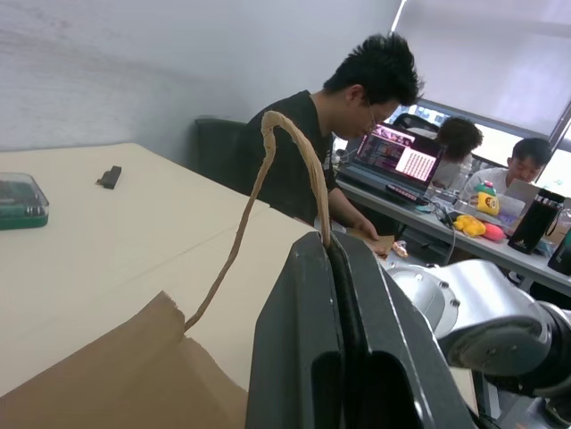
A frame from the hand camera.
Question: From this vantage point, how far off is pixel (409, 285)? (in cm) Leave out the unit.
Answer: 23.1

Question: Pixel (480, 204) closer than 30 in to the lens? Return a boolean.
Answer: false

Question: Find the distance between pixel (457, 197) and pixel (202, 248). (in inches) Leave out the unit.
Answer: 51.3

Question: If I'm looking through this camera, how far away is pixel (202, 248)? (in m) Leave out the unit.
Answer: 0.543

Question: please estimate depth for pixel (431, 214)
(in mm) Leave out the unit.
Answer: 1283

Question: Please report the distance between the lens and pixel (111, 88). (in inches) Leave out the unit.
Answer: 32.5

